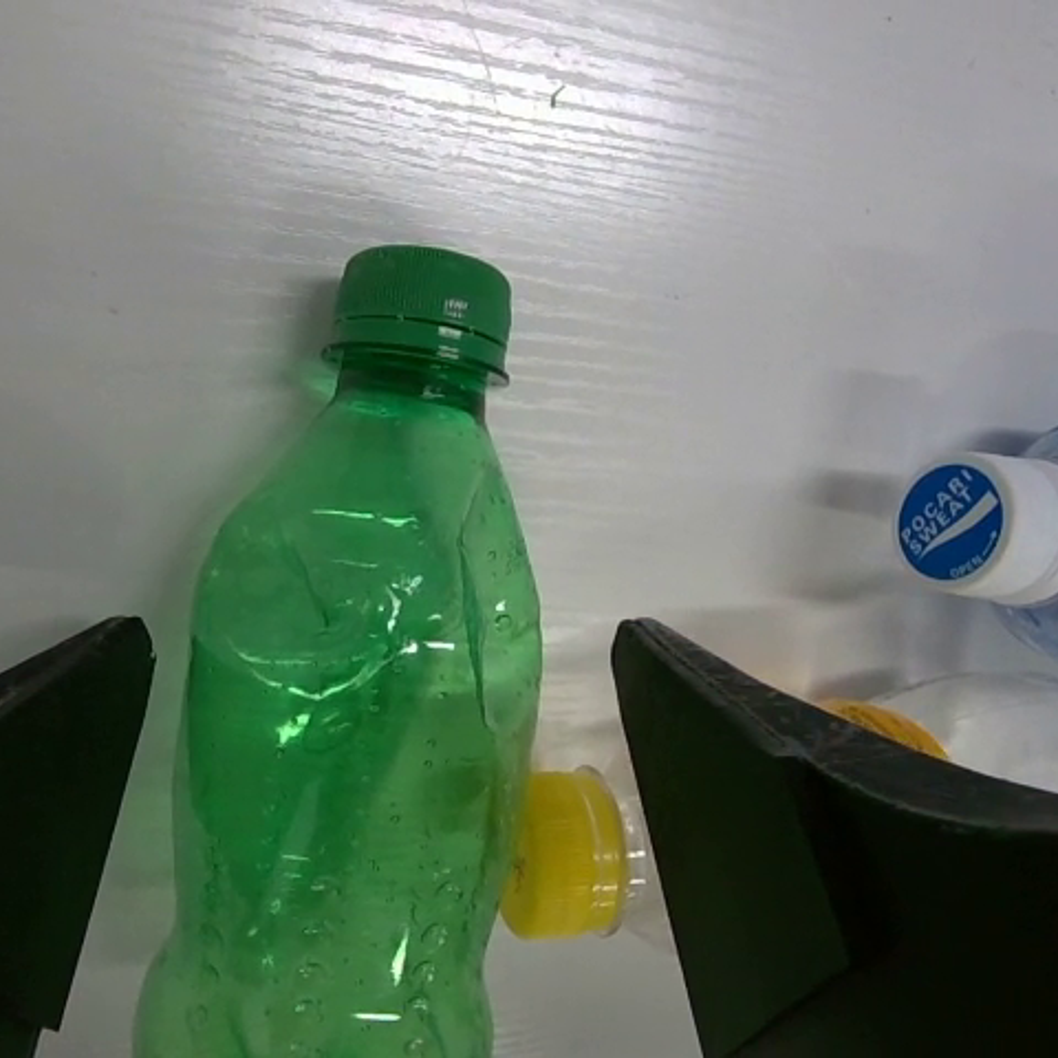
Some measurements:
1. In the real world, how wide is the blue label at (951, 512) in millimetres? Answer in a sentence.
A grasp on the blue label at (951, 512) requires a jaw opening of about 21mm.
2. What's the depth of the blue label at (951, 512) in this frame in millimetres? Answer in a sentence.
The distance from the camera to the blue label at (951, 512) is 176mm.
